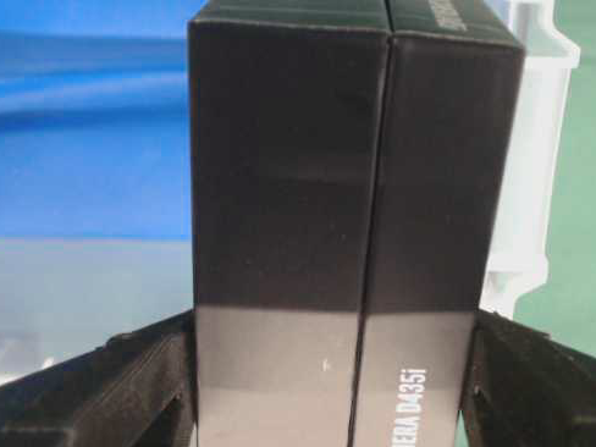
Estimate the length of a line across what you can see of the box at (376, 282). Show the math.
Physical span ≈ 5.1 cm
Endpoints: (193, 282), (483, 282)
Span in pixels = 483 − 193 = 290 px
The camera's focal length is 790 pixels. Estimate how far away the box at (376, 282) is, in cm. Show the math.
Depth = focal length × physical span ÷ span in pixels = 790 × 5.1 ÷ 290 = 13.9 cm
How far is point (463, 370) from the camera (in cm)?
14.9
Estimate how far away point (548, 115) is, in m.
0.27
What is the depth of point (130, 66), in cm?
38.7
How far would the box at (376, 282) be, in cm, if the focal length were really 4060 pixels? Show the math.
Depth = focal length × physical span ÷ span in pixels = 4060 × 5.1 ÷ 290 = 71.4 cm
